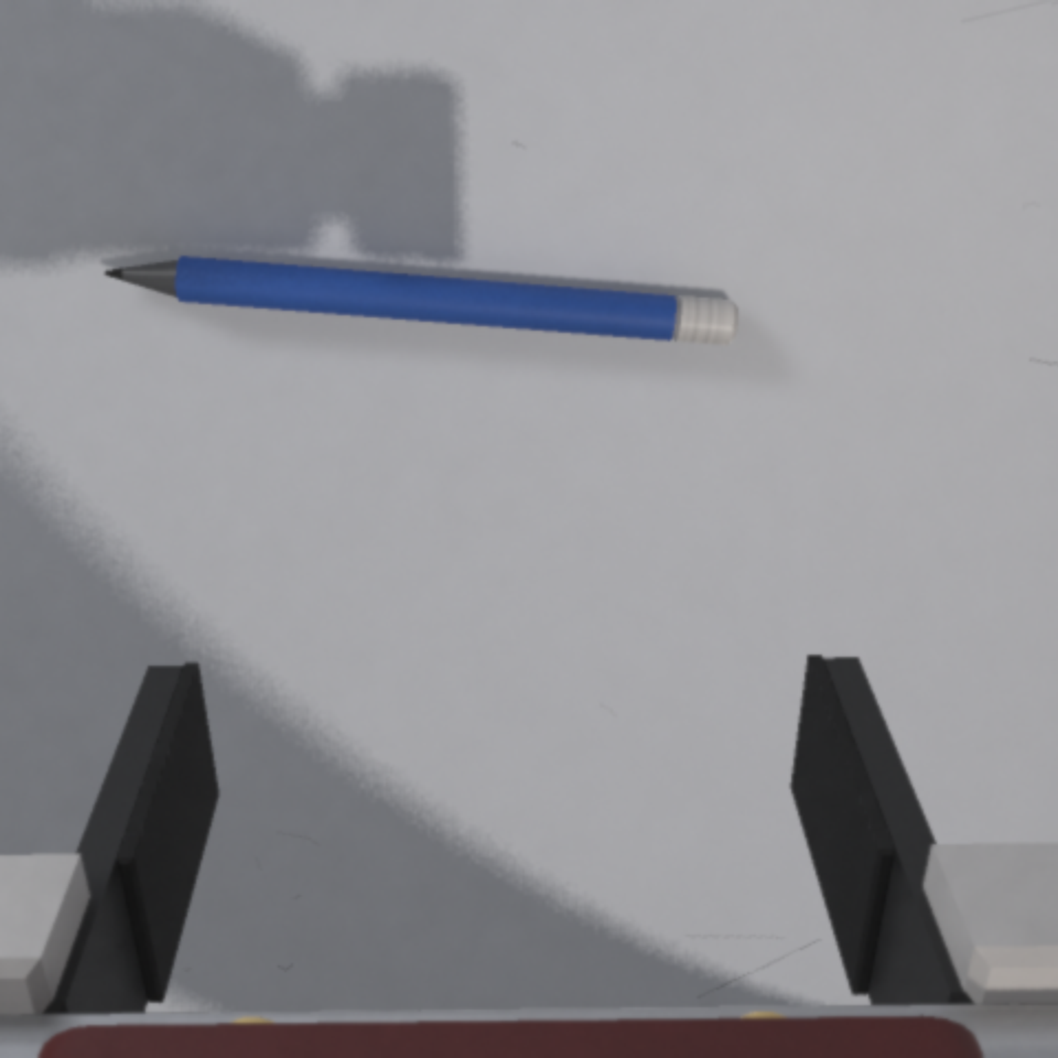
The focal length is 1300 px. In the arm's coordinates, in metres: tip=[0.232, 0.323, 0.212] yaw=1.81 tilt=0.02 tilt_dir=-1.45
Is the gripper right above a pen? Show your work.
Pen: pixel (439, 298)
Going straight down, the gripper lands at: (513, 328)
Error right in the picture ≈ -0.012 m
Error up in the picture ≈ 0.007 m
Picture right, in the arm's axes = (cos(yaw), sin(yaw)) = (cos(1.81), sin(1.81)) = (-0.237, 0.972)
Picture up, in the arm's axes = (-sin(yaw), cos(yaw)) = (-0.972, -0.237)
Move = error right × picture right + error up × picture up = -0.012 × (-0.237, 0.972) + 0.007 × (-0.972, -0.237) = (-0.004, -0.013) m
Target = tip + move = (0.232, 0.323) + (-0.004, -0.013) = (0.228, 0.310) m
Distance to move = √((-0.004)² + (-0.013)²) = 0.014 m
Lined up (within 0.02 m)? 0.014 < 0.02, so yes
